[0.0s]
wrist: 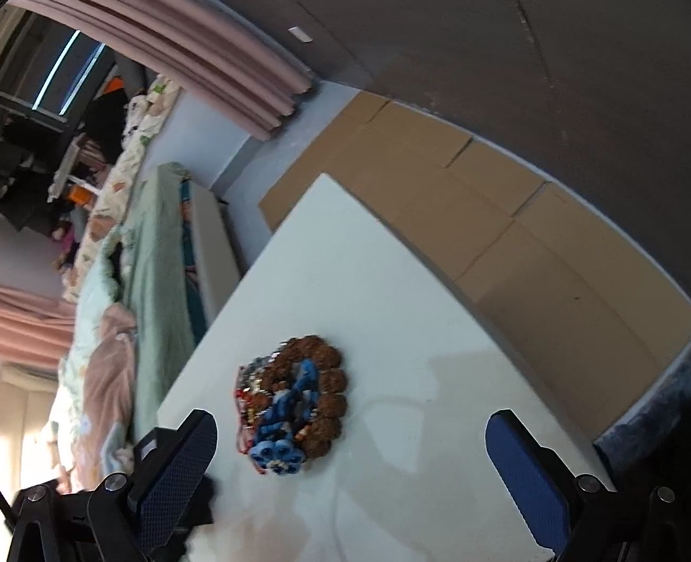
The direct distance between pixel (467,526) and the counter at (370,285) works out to 17.6 centimeters.
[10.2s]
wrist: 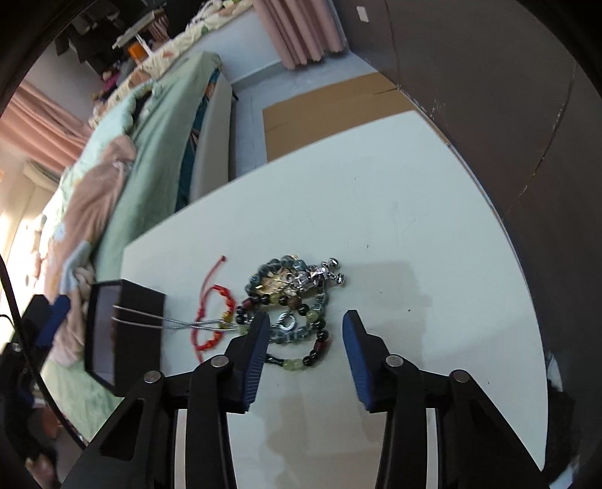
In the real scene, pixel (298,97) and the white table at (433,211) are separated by 118.5 centimeters, point to point.
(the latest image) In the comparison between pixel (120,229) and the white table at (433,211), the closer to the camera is the white table at (433,211).
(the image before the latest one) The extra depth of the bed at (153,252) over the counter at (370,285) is 57.0 centimeters.
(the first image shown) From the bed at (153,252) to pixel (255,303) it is 66.3 centimeters.
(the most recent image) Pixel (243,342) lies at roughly 9.1 centimeters from the camera.
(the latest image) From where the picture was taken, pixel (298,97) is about 100.5 centimeters away.
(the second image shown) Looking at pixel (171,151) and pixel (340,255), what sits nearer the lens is pixel (340,255).
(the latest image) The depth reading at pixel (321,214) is 18.6 centimeters.
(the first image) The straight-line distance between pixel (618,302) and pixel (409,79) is 76.1 centimeters.
